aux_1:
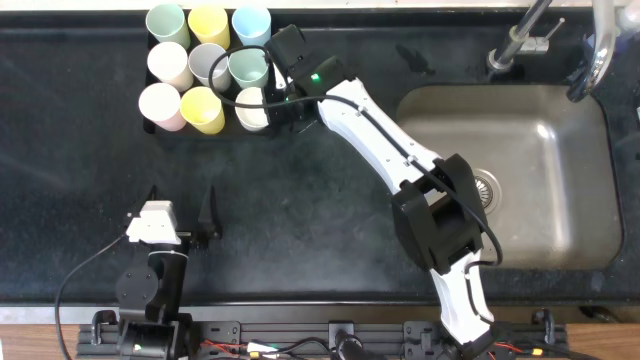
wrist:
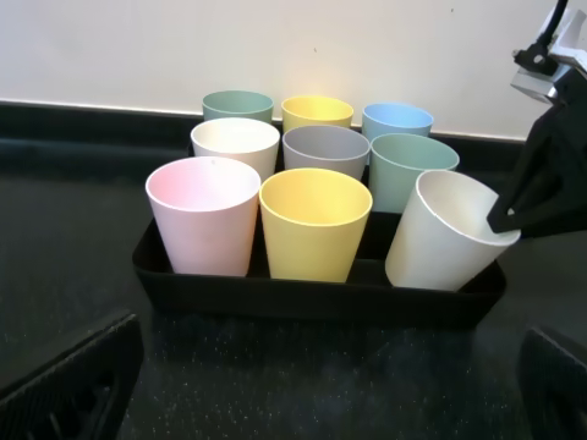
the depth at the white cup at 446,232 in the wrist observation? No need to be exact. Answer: ~25 centimetres
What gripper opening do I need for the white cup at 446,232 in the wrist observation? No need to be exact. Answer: ~7 centimetres
